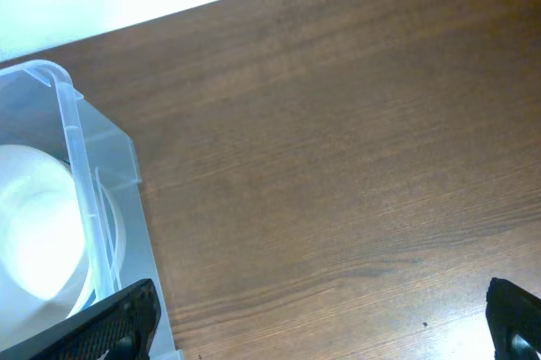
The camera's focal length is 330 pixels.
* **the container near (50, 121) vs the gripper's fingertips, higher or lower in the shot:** higher
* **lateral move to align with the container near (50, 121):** 28.4 cm left
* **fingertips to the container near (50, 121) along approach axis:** 26.3 cm
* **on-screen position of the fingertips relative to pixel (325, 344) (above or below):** above
